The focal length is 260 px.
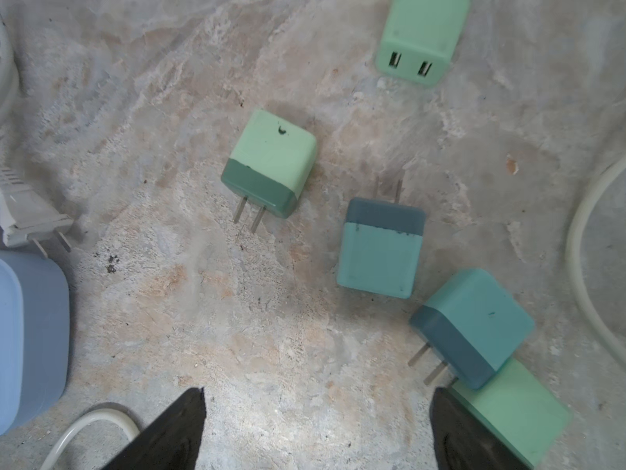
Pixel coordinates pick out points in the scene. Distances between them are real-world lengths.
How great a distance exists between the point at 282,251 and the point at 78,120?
16.3cm

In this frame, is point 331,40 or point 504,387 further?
point 331,40

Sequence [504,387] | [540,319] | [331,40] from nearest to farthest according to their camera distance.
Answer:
1. [504,387]
2. [540,319]
3. [331,40]

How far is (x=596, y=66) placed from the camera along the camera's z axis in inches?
6.70

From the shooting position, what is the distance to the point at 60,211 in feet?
0.580

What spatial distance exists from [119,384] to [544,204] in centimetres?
28.7

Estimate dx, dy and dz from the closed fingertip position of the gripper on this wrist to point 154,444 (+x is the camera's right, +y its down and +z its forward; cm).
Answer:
(-3.9, -0.6, -2.6)

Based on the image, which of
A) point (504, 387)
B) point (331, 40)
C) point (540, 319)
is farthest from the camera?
point (331, 40)

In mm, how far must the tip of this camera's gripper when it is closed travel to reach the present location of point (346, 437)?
90

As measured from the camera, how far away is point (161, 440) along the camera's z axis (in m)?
0.066

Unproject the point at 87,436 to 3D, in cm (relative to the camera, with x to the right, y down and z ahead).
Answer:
(-14.6, 12.2, 16.0)

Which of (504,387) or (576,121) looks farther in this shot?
(576,121)

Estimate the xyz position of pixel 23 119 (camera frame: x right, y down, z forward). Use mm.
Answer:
(-199, -74, 185)

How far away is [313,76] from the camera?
0.585 feet

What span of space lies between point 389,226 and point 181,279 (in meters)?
0.132

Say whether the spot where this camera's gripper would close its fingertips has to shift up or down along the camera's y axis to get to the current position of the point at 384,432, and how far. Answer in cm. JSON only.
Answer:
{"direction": "down", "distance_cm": 5.5}

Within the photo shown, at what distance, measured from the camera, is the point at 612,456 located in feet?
0.481

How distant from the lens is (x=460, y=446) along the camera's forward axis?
7.0cm

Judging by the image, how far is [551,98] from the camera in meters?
0.170

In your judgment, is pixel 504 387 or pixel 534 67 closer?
pixel 504 387

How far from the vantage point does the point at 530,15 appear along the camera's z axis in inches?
6.91

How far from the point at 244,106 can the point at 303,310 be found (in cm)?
13.0

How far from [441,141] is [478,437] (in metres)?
0.151

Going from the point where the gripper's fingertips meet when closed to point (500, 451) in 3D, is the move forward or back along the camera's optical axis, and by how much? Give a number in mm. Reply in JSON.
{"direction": "back", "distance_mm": 29}

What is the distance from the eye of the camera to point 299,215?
16.9 cm

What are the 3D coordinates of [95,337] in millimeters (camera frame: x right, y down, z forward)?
(-142, 62, 167)

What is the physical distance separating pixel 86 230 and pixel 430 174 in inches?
8.92
